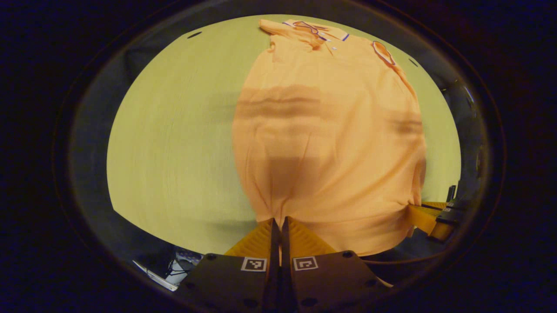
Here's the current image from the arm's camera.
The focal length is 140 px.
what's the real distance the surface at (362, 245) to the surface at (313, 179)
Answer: 15 centimeters.
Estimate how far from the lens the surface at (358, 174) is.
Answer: 15 centimeters.
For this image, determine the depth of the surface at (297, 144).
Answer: 16 centimeters.
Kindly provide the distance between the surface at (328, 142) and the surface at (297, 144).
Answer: 4 centimeters.
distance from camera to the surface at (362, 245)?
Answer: 14 centimeters.
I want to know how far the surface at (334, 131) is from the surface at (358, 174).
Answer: 7 centimeters.
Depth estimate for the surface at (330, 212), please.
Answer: 15 centimeters.
